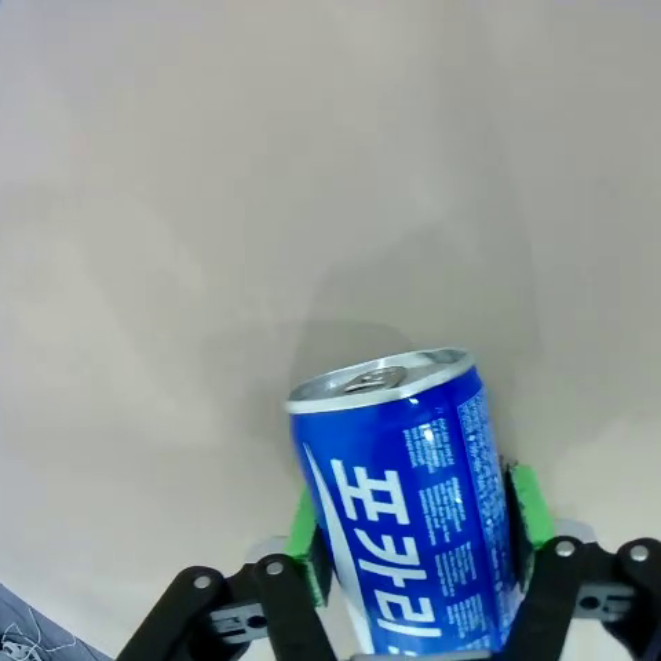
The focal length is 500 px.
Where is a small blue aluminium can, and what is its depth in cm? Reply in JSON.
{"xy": [394, 439], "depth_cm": 9.9}
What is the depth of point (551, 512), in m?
0.164
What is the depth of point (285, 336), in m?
0.155
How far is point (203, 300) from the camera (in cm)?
15.4
